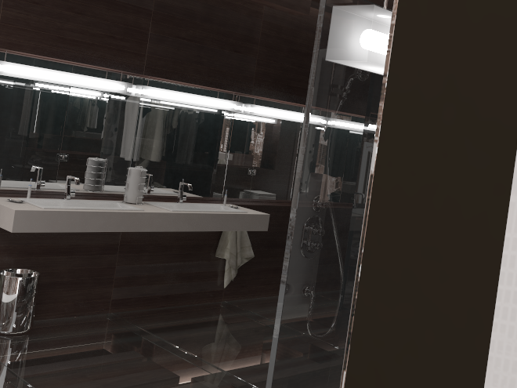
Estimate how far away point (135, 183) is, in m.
4.895
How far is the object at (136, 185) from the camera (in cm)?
496.5
